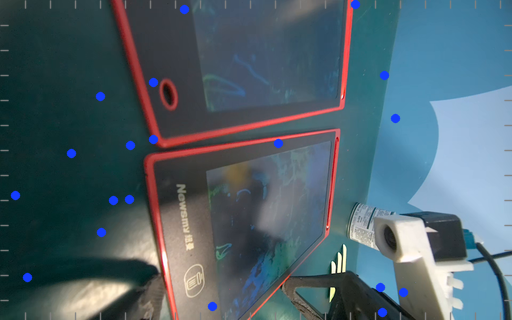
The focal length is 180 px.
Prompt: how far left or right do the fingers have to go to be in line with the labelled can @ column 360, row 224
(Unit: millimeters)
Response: right by 192mm

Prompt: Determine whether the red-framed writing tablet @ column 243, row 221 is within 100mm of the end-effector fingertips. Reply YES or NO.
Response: YES

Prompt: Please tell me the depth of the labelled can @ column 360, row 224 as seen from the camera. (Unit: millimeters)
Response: approx. 320mm

